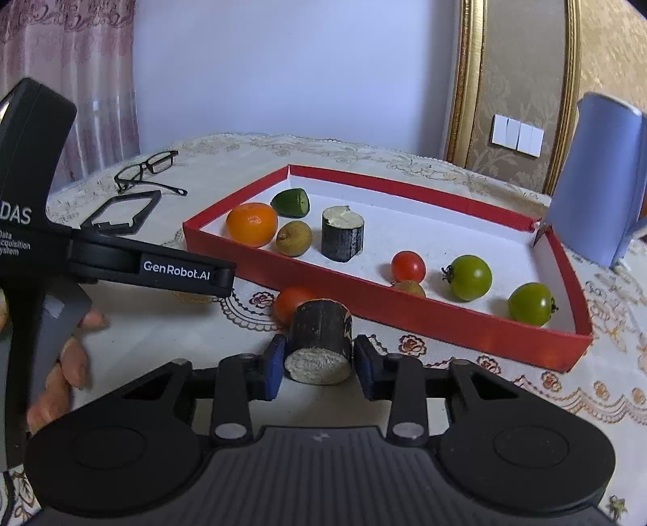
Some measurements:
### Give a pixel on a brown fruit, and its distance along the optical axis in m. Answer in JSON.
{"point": [293, 238], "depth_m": 0.232}

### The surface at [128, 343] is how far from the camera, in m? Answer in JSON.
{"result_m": 0.159}

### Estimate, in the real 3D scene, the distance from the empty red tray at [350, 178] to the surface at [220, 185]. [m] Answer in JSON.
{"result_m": null}

